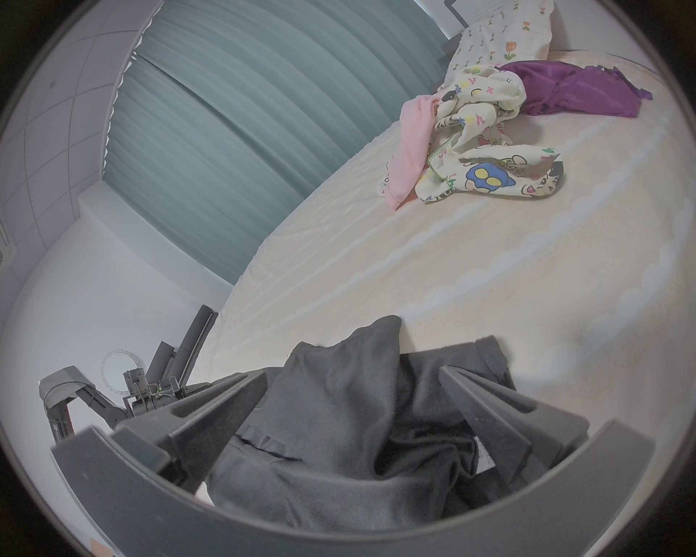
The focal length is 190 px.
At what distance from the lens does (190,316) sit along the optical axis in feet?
6.03

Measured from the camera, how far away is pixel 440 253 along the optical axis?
0.16 meters

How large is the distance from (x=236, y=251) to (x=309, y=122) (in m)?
1.54

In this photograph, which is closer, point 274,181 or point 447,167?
point 447,167

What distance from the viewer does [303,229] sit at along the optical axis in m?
0.61

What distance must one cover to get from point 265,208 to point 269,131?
67.5cm

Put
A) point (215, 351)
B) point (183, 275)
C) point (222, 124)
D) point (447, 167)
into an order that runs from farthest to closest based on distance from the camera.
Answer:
point (183, 275) > point (222, 124) > point (215, 351) > point (447, 167)

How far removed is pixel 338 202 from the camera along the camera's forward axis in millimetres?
513

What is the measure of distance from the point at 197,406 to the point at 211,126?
189.3 cm

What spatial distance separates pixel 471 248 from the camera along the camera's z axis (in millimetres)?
139

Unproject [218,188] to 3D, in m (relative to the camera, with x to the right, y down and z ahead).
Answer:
(-1.196, -0.833, 1.420)

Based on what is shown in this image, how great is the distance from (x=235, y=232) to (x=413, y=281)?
2.09m

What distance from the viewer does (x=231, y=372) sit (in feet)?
1.15

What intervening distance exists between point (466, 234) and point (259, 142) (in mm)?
1646

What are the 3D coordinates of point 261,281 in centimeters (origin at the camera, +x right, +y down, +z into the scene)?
(-28.5, 1.1, 59.4)

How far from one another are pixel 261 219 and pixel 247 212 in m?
0.16

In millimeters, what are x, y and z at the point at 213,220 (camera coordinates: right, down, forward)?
(-1388, -605, 1648)

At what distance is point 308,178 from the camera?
4.587 ft

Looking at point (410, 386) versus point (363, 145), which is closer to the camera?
point (410, 386)

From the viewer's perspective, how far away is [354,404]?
107 millimetres

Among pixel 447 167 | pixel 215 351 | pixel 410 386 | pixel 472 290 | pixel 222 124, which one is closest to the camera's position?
pixel 410 386

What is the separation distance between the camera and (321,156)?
4.175 ft

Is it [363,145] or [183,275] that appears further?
[183,275]
